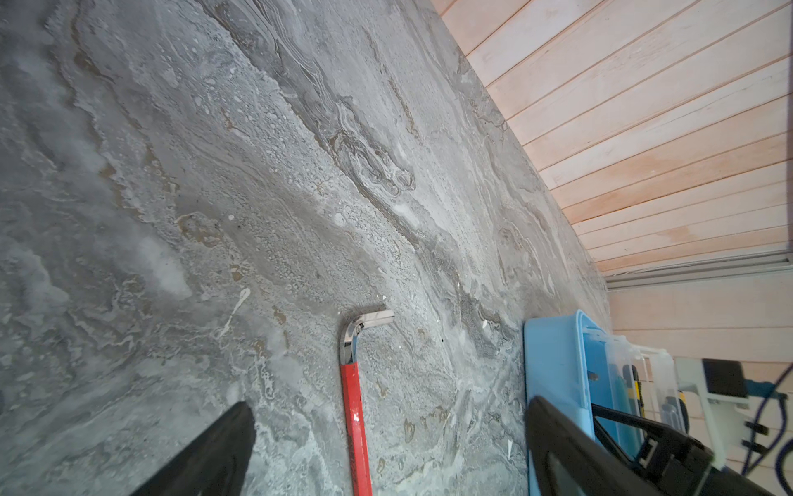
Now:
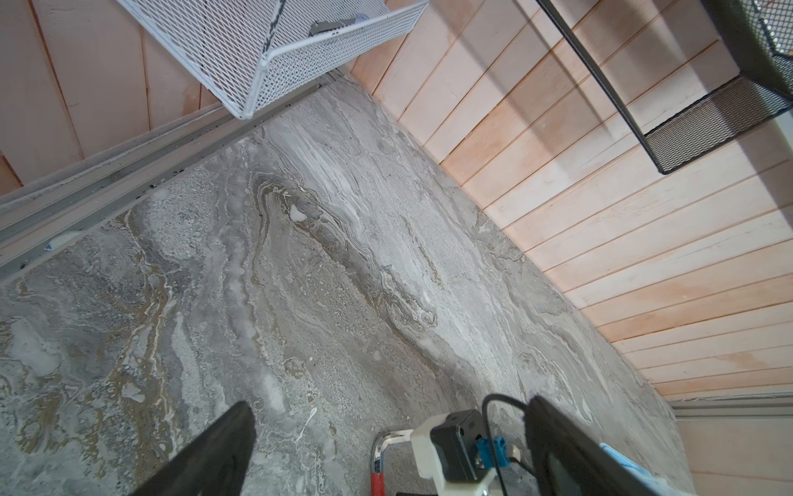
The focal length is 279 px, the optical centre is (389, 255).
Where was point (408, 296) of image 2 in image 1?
[378, 146]
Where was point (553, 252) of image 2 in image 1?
[535, 120]
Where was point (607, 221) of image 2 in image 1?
[606, 76]
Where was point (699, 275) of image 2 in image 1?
[676, 146]
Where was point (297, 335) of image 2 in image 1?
[200, 178]
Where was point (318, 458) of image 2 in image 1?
[260, 356]
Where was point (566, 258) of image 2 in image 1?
[548, 129]
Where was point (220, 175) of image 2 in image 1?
out of view
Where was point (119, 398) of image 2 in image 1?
out of view
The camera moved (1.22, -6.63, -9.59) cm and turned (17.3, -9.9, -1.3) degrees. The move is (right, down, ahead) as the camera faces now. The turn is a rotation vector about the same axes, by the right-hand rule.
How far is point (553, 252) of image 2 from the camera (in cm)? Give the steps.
In image 1: (535, 120)
Lens distortion: small, but non-square pixels can throw off triangulation
Depth by eye: about 62.7 cm
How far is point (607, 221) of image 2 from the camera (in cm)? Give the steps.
In image 1: (606, 76)
Lens distortion: small, but non-square pixels can throw off triangulation
Depth by eye: about 54.8 cm
